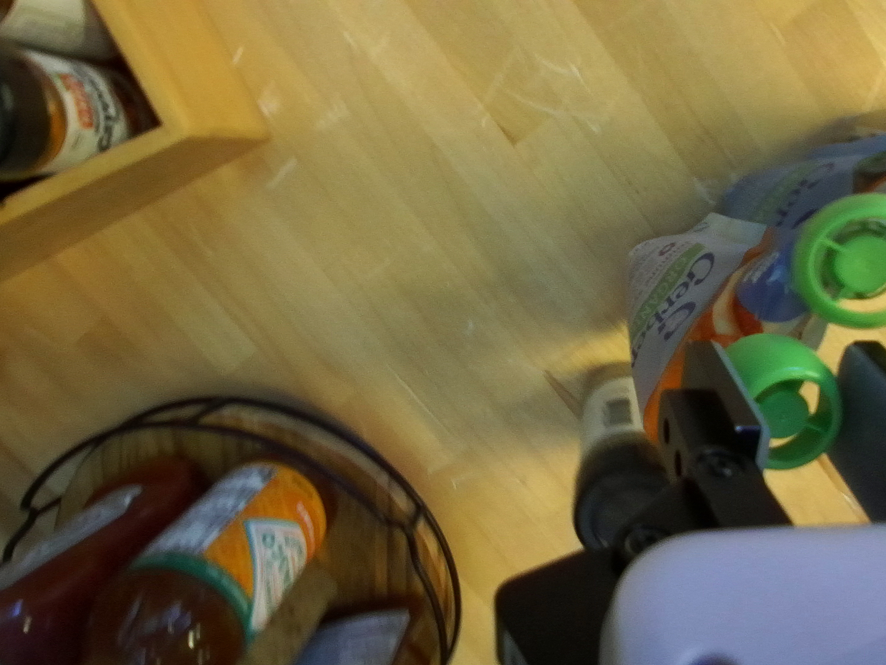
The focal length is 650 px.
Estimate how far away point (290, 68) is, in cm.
29.3
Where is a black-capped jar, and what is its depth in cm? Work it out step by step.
Location: (34, 109)
Edge pixels: (42, 52), (42, 175)
Size in the image = 175 - 52 = 123 px
Physical size ≈ 4.1 cm
Distance from the camera = focal length · physical size / size in the image = 650 · 4.1 / 123 = 21.7 cm
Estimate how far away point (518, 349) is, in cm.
32.3
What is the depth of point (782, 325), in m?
0.182
